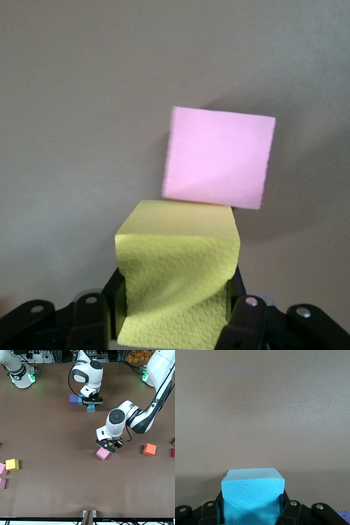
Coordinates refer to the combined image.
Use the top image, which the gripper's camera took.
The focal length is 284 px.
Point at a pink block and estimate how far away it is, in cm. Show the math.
Position in the image: (219, 156)
Edge pixels: (167, 151), (268, 163)
Size in the image = √((268 - 167)² + (163 - 151)²) = 102 px
Actual size ≈ 6.5 cm
Depth = focal length · actual size / size in the image = 284 · 6.5 / 102 = 18.1 cm
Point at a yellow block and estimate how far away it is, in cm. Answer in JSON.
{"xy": [179, 248], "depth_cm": 12.9}
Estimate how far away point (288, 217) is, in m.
0.242
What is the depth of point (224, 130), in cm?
17.9
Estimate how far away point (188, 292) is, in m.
0.134
